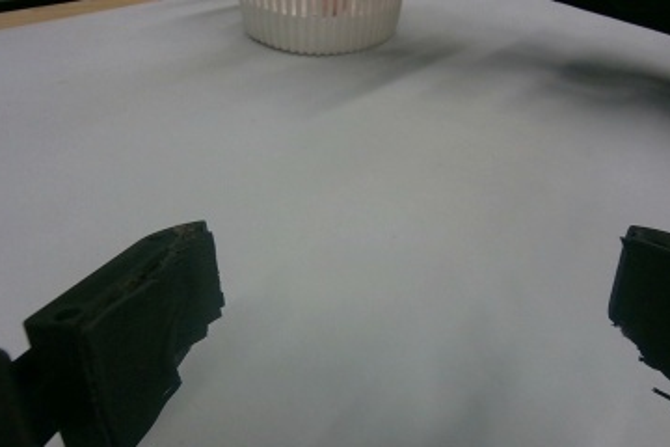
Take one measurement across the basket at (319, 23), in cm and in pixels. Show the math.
Actual size: about 13.1 cm
Edges: (244, 27), (395, 27)
Size in pixels = 395 - 244 = 151 px
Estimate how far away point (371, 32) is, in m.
0.343
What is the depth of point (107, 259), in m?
0.171
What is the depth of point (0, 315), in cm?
14.9
